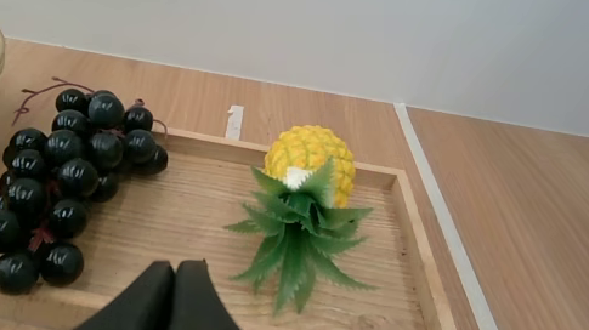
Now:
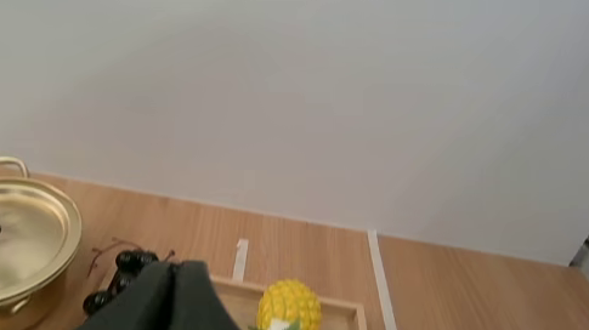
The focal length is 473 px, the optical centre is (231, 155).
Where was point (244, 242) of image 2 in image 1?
[238, 108]
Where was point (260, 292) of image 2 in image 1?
[265, 149]
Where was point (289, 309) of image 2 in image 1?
[313, 155]
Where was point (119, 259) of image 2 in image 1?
[61, 99]
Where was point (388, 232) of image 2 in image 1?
[418, 105]
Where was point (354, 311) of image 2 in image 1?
[393, 178]
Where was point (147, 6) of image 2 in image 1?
out of view
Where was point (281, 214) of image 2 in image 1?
[284, 81]
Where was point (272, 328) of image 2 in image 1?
[289, 177]
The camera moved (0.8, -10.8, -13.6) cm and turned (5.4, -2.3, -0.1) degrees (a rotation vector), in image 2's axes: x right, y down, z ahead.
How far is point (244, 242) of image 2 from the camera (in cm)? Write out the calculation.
Match in image 1: (238, 108)
Lens distortion: small
With the camera's turn undone = (238, 108) rotated by (-5.4, 2.3, 0.1) degrees = (257, 153)
Disparity in y = 153 - 242 = -89 px
Pixels from centre = 153 - 155 = -2 px
Depth = (focal length * move down - pixels from centre * move ahead) / disparity = (473 * (-10.8) - (-2) * (-13.6)) / (-89) = (-5108.4 - 27.2) / (-89) = -5135.6 / (-89) = 57.7 cm
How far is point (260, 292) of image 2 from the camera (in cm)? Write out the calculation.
Match in image 1: (265, 149)
Lens distortion: small
With the camera's turn undone = (265, 149) rotated by (-5.4, 2.3, 0.1) degrees = (284, 194)
Disparity in y = 194 - 292 = -98 px
Pixels from centre = 194 - 155 = 39 px
Depth = (focal length * move down - pixels from centre * move ahead) / disparity = (473 * (-10.8) - 39 * (-13.6)) / (-98) = (-5108.4 - (-530.4)) / (-98) = -4578 / (-98) = 46.7 cm
